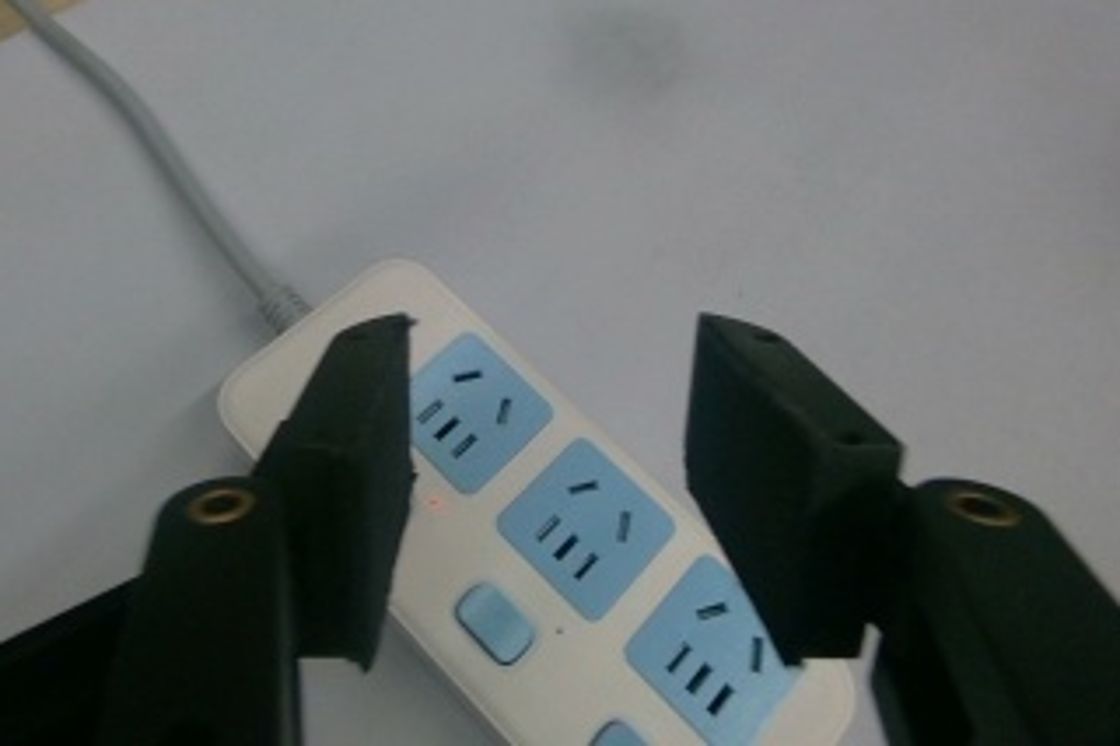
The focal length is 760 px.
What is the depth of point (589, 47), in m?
0.304
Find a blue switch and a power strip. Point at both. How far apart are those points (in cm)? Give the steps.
Blue switch: at (491, 614), depth ≈ 17.6 cm
Power strip: at (568, 597), depth ≈ 18.1 cm
Offset across the image ≈ 1.9 cm
Depth offset = 18.1 − 17.6 = 0.5 cm
Distance = √(offset across the image² + depth offset²) = √(1.9² + 0.5²) = 2.0 cm
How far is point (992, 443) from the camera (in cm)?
24.4
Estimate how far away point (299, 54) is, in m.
0.288
